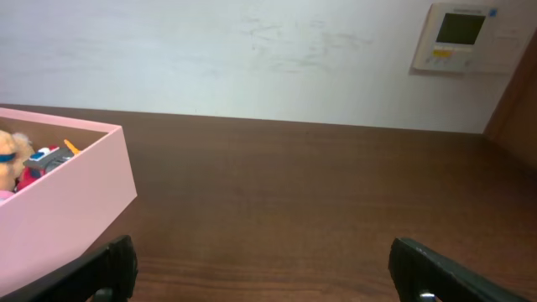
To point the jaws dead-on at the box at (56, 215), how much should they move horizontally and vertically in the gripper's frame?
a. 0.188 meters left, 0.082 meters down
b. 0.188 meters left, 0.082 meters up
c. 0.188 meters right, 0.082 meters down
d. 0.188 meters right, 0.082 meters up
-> a. 0.188 meters left, 0.082 meters down
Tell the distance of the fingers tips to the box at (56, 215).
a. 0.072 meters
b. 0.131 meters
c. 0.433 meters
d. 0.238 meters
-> d. 0.238 meters
